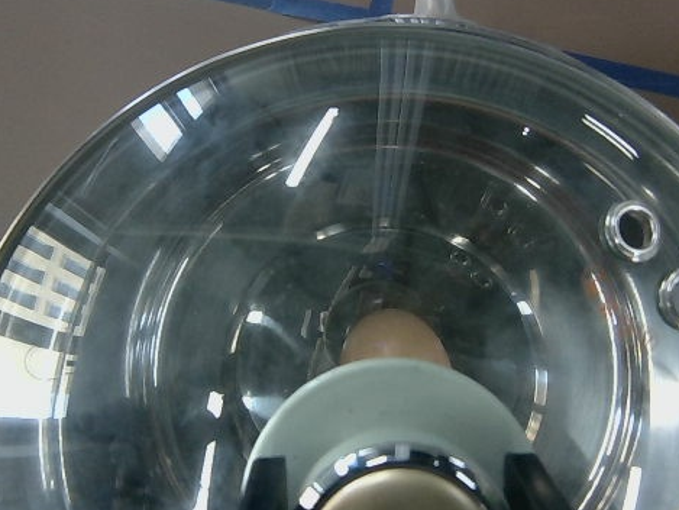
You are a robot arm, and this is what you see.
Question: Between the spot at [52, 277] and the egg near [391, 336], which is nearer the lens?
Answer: the spot at [52, 277]

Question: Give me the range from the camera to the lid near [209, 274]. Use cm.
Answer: 26.0 centimetres

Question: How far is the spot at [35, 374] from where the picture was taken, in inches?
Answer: 7.7 inches

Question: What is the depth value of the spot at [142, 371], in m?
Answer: 0.245 metres

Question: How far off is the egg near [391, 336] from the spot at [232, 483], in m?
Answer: 0.085 metres

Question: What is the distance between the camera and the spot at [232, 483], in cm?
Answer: 26.5 centimetres

